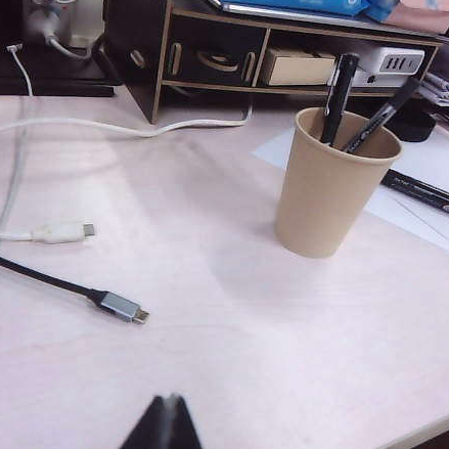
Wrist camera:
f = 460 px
From where this photo was taken, how far away is the marker in inches?
About 17.7 inches
Need the left-right offset of the marker wrt the fingertips. Use inches.
Right 8.7 inches
With respect to the gripper, is the cup located on the left or on the right?
Right
Forward gap along the gripper's axis between gripper tips and the cup in inches?
About 8.6 inches
